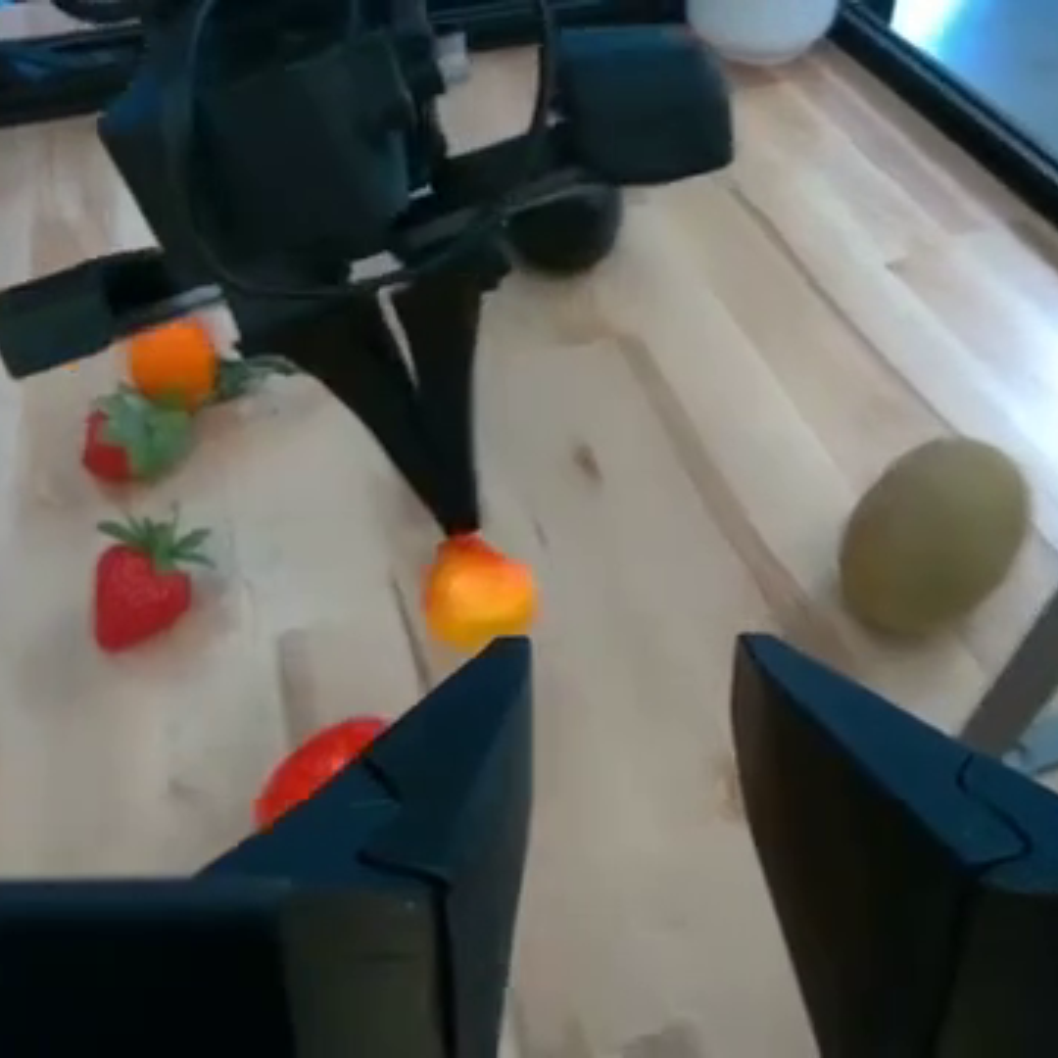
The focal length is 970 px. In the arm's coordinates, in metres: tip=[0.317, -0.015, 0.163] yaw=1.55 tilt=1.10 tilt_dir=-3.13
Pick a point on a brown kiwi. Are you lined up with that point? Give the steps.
Brown kiwi: pixel (941, 515)
Going straight down, the gripper lands: below the image
Gap right in the image ≈ 0.099 m
Gap up in the image ≈ 0.142 m
Image right, in the arm's axes = (cos(yaw), sin(yaw)) = (cos(1.55), sin(1.55)) = (0.021, 1.000)
Image up, in the arm's axes = (-sin(yaw), cos(yaw)) = (-1.000, 0.021)
Move = gap right × image right + gap up × image up = 0.099 × (0.021, 1.000) + 0.142 × (-1.000, 0.021) = (-0.140, 0.102) m
Goal = tip + move = (0.317, -0.015) + (-0.140, 0.102) = (0.177, 0.087) m
Length of the move = √((-0.140)² + 0.102²) = 0.173 m
Lined up (within 0.02 m)? 0.173 ≥ 0.02, so no
